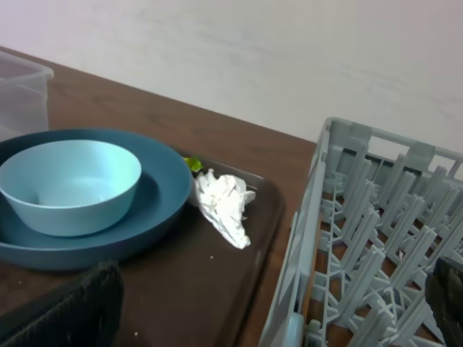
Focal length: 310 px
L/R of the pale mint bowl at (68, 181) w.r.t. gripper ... left
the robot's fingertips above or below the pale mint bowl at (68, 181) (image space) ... below
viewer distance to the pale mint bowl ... 13 inches
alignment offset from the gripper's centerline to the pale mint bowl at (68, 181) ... left by 9 inches and down by 3 inches
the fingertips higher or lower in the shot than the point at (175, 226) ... lower
